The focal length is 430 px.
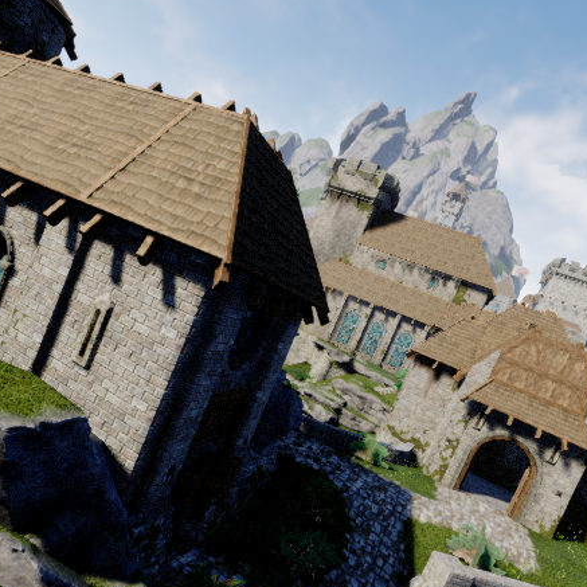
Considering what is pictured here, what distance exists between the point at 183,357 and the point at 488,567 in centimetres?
1435

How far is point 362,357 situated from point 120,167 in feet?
128

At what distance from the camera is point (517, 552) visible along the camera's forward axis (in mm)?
17096

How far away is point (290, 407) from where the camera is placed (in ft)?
52.2

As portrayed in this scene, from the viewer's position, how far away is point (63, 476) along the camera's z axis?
19.6 ft

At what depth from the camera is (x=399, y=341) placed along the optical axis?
4453 centimetres

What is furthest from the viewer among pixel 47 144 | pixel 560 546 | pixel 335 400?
pixel 335 400

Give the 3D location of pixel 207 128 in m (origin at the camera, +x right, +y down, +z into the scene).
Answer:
(-1.90, -3.60, 9.72)

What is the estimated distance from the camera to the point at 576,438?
20.3 meters

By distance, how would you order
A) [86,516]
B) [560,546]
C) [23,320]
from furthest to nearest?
[560,546] > [23,320] > [86,516]

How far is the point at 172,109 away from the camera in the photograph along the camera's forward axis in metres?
10.3

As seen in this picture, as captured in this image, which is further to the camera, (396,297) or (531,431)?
(396,297)

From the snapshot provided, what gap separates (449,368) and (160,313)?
2179 cm

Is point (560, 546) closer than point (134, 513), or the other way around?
point (134, 513)

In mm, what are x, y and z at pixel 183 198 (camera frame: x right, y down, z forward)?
(-2094, -1785, 8257)

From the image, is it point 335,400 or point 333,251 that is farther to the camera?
point 333,251

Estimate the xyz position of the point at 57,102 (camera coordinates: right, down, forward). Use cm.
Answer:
(-586, -468, 1086)

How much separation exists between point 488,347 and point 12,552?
2555cm

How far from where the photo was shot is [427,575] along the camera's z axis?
1333cm

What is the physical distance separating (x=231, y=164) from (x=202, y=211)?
1432 millimetres

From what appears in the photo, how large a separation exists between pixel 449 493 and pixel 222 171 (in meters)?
19.7

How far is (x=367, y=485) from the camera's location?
17.6 m

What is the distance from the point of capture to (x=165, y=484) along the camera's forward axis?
345 inches
